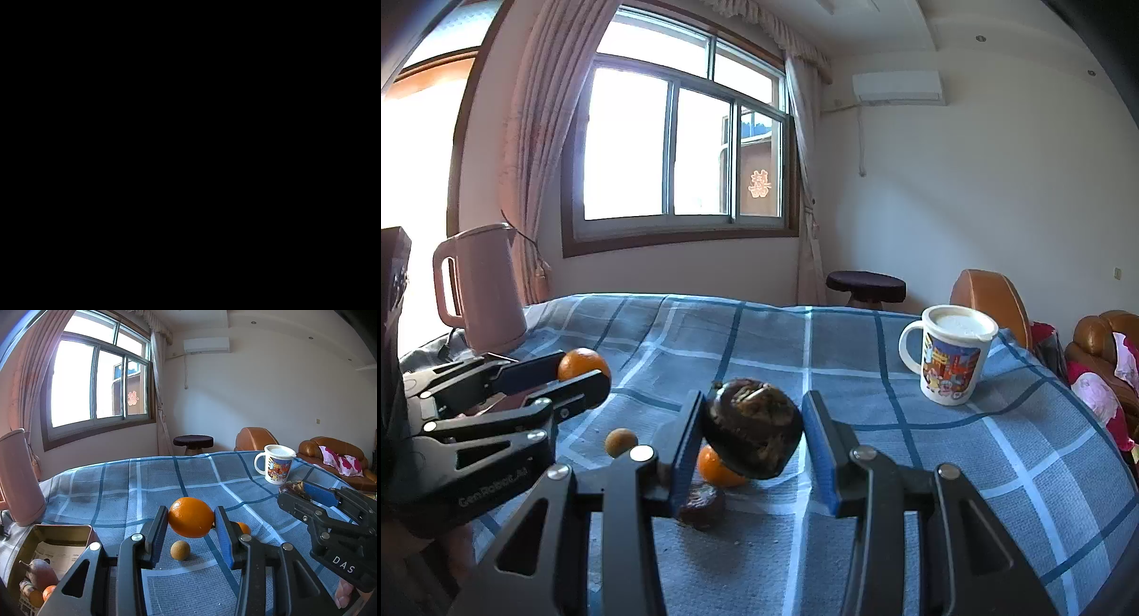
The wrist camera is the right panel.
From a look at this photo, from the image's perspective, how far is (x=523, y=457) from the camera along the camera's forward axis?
0.07m

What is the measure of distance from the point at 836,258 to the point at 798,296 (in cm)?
50.2

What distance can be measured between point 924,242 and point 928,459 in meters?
2.31

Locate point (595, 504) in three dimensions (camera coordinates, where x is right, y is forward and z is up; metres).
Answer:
(-0.043, 0.061, -0.050)

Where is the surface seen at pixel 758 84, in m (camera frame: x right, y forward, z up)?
(0.059, 1.798, 1.998)

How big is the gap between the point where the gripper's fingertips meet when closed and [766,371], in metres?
0.23

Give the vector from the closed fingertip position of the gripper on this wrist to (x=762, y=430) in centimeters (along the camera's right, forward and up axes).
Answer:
(0.3, -2.8, -0.2)

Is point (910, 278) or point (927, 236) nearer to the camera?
point (927, 236)

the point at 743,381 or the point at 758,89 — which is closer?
the point at 743,381

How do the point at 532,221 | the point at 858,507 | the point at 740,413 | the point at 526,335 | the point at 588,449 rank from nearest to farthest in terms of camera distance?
the point at 858,507 < the point at 740,413 < the point at 588,449 < the point at 526,335 < the point at 532,221

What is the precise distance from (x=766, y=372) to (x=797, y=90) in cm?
238.5

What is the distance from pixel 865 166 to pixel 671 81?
5.622ft

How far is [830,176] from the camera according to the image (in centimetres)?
233.2

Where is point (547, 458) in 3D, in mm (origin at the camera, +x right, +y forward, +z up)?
(-74, 78, -49)

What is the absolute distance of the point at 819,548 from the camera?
0.443ft

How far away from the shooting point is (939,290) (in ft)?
6.55

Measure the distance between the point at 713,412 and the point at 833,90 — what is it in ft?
9.86

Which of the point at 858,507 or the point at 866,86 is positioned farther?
the point at 866,86

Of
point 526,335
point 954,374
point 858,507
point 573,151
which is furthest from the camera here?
point 573,151

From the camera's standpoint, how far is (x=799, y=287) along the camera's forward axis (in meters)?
2.54

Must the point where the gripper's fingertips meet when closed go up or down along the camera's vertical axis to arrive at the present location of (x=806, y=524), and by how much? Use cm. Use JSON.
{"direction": "down", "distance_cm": 9.2}

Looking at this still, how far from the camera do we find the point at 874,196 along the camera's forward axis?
2140 mm

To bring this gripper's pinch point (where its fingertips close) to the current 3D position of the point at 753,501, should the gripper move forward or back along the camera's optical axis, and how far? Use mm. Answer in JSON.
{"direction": "forward", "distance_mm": 48}

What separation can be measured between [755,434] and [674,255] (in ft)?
5.03

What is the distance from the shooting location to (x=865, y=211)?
88.32 inches

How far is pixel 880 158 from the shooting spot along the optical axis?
1.99 meters

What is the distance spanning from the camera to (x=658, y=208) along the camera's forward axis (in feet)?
4.86
